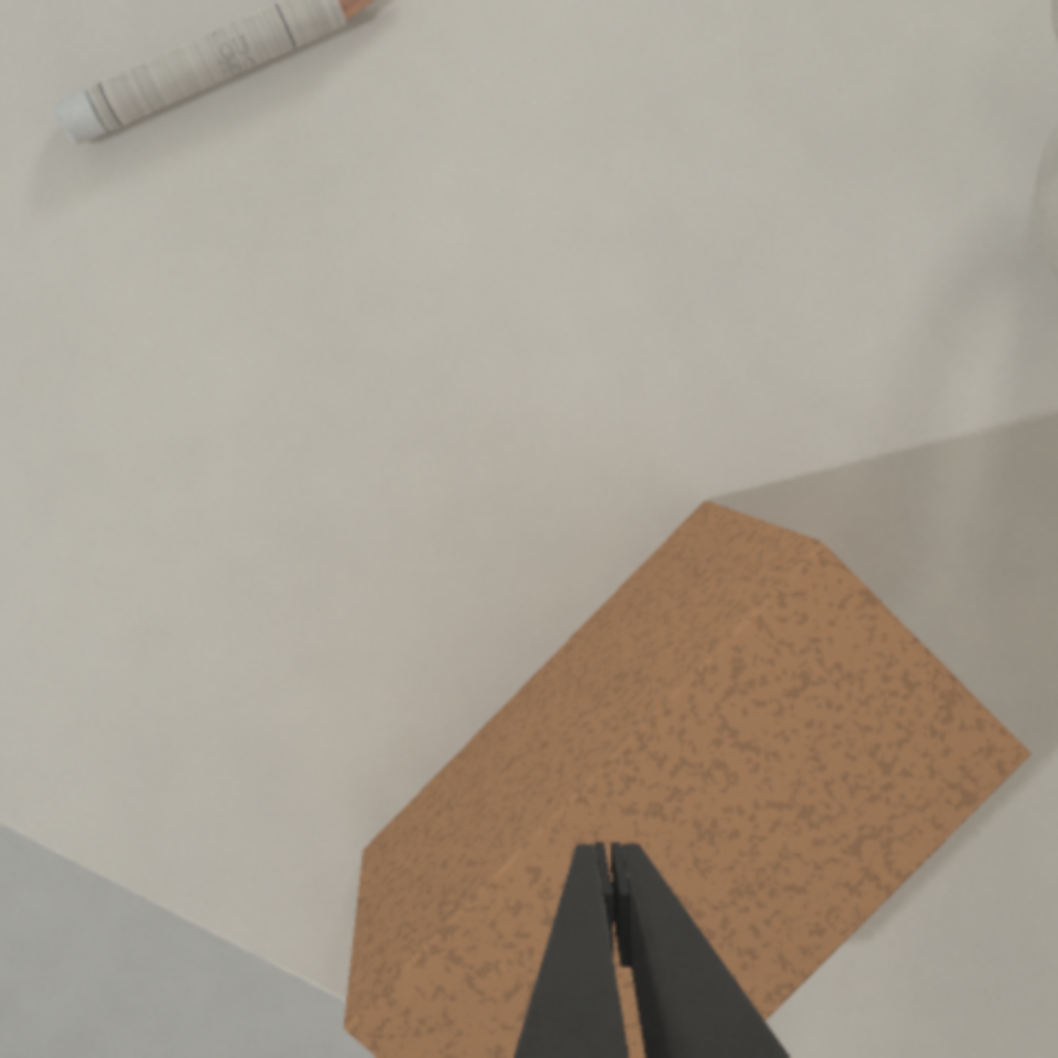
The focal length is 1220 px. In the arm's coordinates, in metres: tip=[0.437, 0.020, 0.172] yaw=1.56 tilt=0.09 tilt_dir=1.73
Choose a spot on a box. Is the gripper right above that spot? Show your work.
Box: pixel (693, 759)
Going straight down, the gripper lands at: (509, 632)
Gap right in the image ≈ 0.029 m
Gap up in the image ≈ -0.007 m
Image right, in the arm's axes = (cos(yaw), sin(yaw)) = (cos(1.56), sin(1.56)) = (0.011, 1.000)
Image up, in the arm's axes = (-sin(yaw), cos(yaw)) = (-1.000, 0.011)
Move = gap right · image right + gap up · image up = 0.029 · (0.011, 1.000) + (-0.007) · (-1.000, 0.011) = (0.007, 0.029) m
New position = tip + move = (0.437, 0.020) + (0.007, 0.029) = (0.444, 0.049) m
Length of the move = √(0.007² + 0.029²) = 0.030 m
Lined up (within 0.02 m)? 0.030 ≥ 0.02, so no
